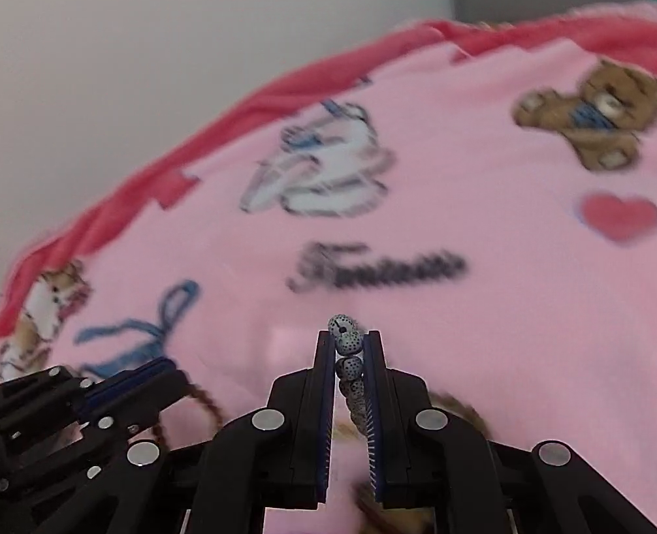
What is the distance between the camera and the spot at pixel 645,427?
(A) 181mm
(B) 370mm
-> (A)
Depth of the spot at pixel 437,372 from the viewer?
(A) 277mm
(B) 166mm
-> (A)
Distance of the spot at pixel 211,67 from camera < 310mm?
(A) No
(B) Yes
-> (A)
